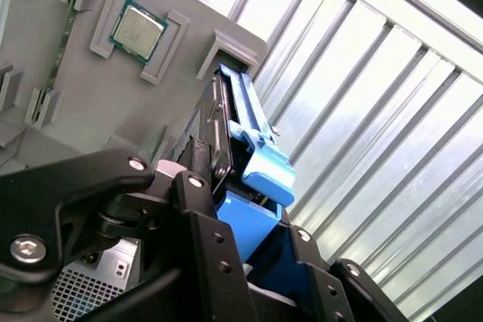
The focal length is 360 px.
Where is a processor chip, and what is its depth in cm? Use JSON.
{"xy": [139, 30], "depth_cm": 28.8}
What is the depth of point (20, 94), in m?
0.330
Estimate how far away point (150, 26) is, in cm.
28.7
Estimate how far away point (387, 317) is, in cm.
9.9
